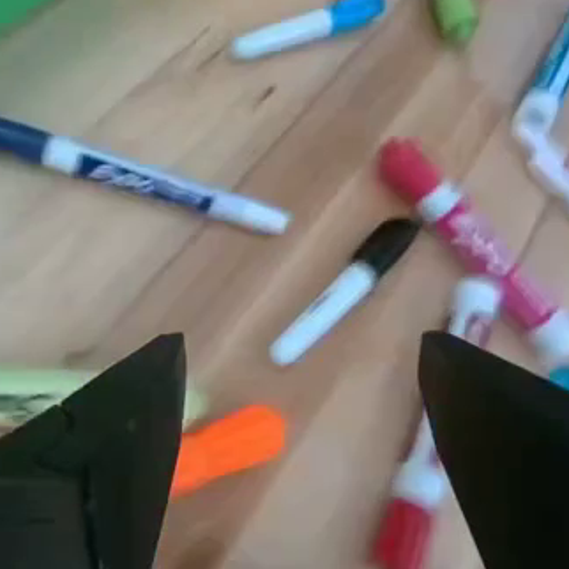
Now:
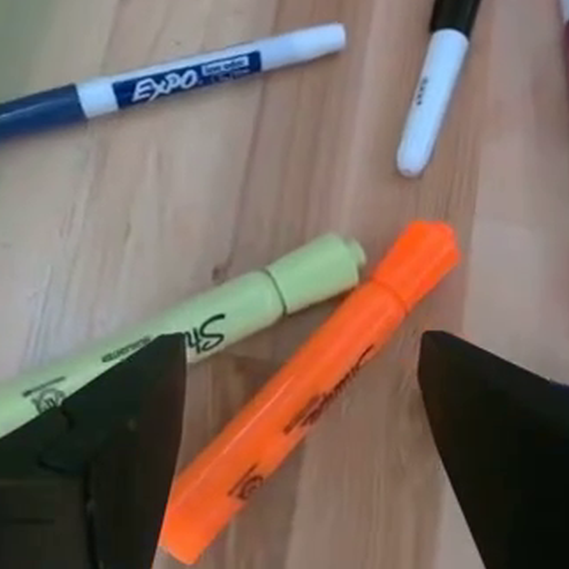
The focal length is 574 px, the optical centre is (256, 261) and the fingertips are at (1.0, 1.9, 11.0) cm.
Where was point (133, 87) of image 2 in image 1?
[96, 165]
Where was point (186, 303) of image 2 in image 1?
[27, 368]
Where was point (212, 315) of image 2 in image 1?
[42, 392]
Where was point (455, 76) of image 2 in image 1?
[351, 305]
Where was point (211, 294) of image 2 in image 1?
[53, 372]
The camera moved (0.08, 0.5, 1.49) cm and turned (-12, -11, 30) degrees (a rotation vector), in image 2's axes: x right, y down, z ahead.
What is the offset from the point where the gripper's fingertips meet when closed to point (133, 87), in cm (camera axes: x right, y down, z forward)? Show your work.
Match in image 1: (96, 165)
Lens distortion: small
Without the rotation = (96, 165) rotated by (12, 11, -30) degrees = (144, 115)
Parallax in y = 115 - 87 = 28 px
Pixels from centre = 115 - 261 = -146 px
Depth = (focal length × move down - pixels from centre × move ahead) / parallax = (574 × 0.5 - (-146) × 1.49) / 28 = (287 - (-217.54)) / 28 = 504.54 / 28 = 18.0 cm
Right of the camera = (x - centre x) × depth / focal length = (133 - 256) × 18.0 / 574 = -3.9 cm
Down from the camera = (y - centre y) × depth / focal length = (87 - 261) × 18.0 / 574 = -5.5 cm
Offset = (right, down, depth) - fingertips = (-3.9, -5.5, 18.0) - (1.0, 1.9, 11.0) = (-4.9, -7.4, 7.0) cm
Would closing now pinch that exact spot? no
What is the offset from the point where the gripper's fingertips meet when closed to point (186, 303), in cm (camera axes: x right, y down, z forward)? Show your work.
Match in image 1: (27, 368)
Lens distortion: small, but the parallax is too slight for a reliable depth
Depth ≈ 16.6 cm
Right of the camera = (x - centre x) × depth / focal length = (186 - 256) × 16.6 / 574 = -2.0 cm
Down from the camera = (y - centre y) × depth / focal length = (303 - 261) × 16.6 / 574 = 1.2 cm
Offset = (right, down, depth) - fingertips = (-2.0, 1.2, 16.6) - (1.0, 1.9, 11.0) = (-3.0, -0.7, 5.6) cm
Would closing now pinch that exact spot? no
